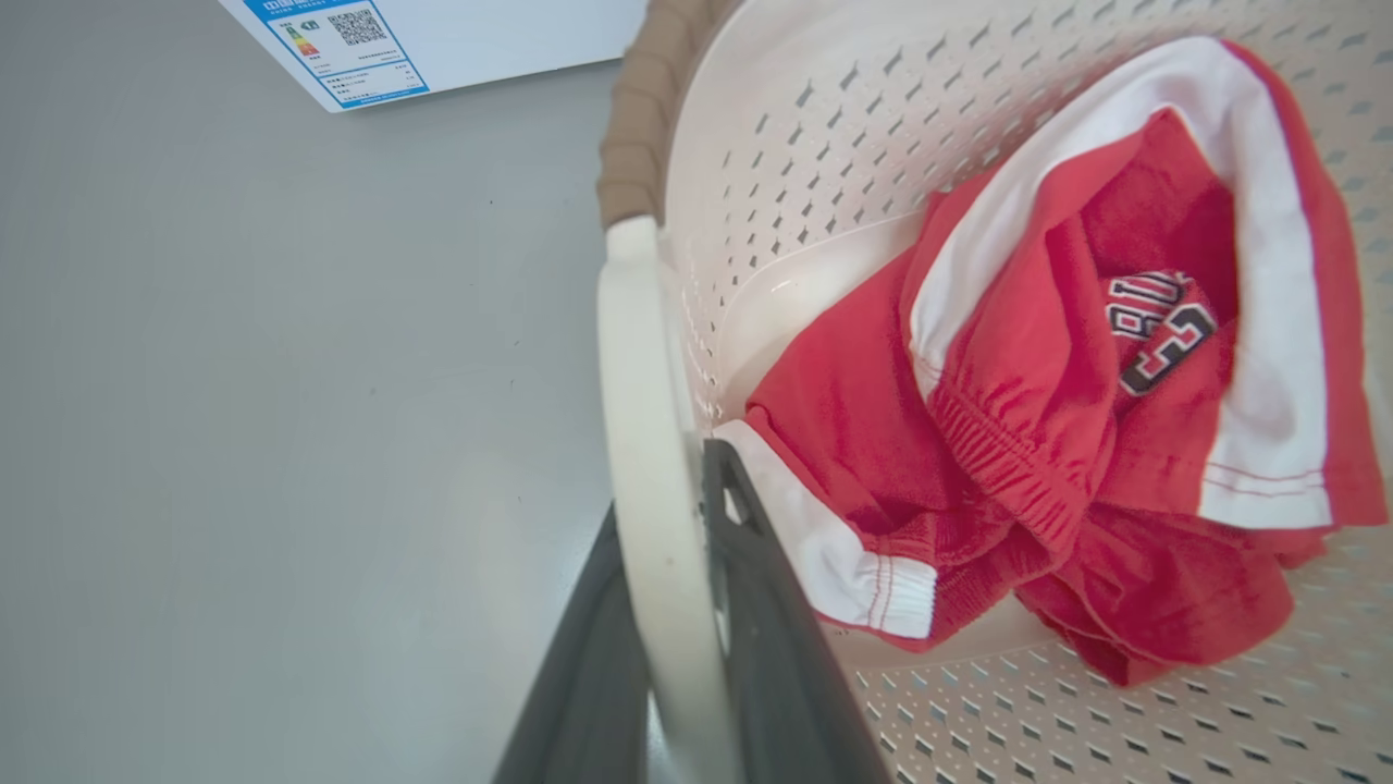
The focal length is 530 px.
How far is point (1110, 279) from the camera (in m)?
0.17
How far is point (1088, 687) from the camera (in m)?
0.18
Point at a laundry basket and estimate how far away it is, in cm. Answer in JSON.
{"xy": [810, 110], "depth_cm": 13.0}
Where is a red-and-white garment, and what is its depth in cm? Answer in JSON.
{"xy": [1057, 426], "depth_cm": 14.6}
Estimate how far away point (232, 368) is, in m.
0.22
